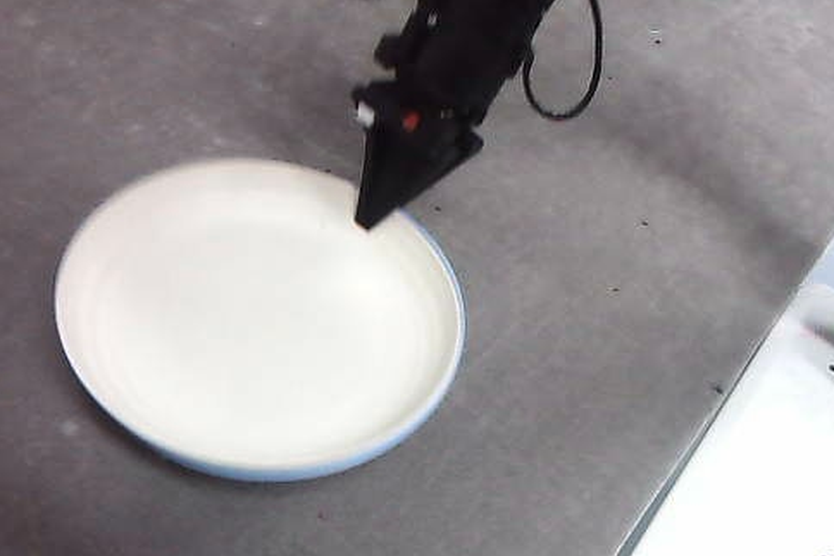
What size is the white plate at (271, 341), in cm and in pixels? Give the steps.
Physical size ≈ 23.4 cm
Edges: (85, 223), (429, 414)
Size in the image = √((429 − 85)² + (414 − 223)²) = 393 px
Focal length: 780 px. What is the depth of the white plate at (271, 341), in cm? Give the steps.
Distance = focal length × physical size ÷ size in the image = 780 × 23.4 ÷ 393 = 46.4 cm
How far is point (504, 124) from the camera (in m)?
0.662
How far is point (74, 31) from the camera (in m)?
0.629
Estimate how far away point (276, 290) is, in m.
0.494
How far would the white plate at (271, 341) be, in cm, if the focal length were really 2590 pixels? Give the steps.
Distance = focal length × physical size ÷ size in the image = 2590 × 23.4 ÷ 393 = 154.2 cm
